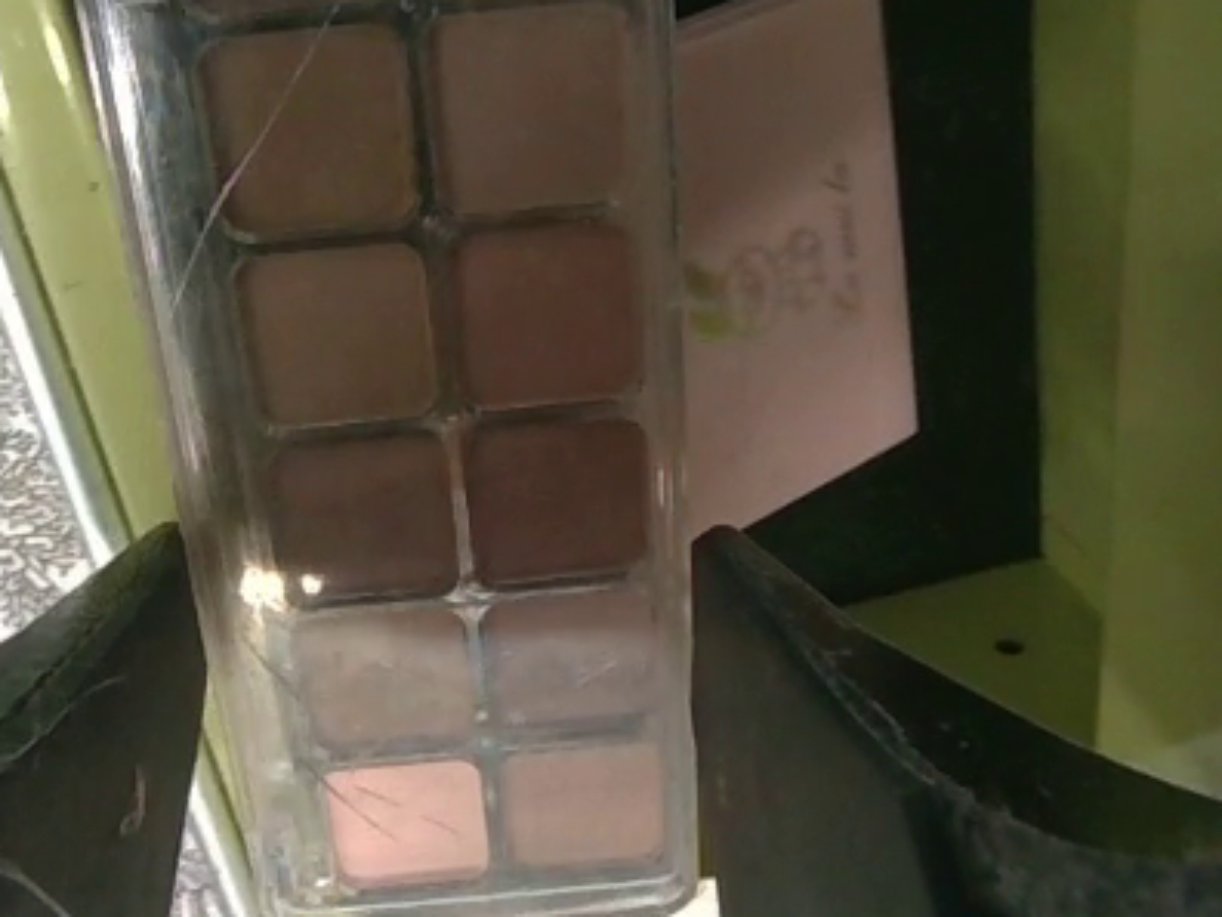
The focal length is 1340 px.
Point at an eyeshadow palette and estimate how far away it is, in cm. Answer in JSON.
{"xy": [415, 322], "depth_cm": 13.0}
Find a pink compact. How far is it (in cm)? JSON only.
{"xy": [803, 245], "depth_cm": 18.7}
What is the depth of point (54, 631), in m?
0.106
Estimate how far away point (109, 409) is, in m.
0.144
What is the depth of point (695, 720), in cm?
14.1
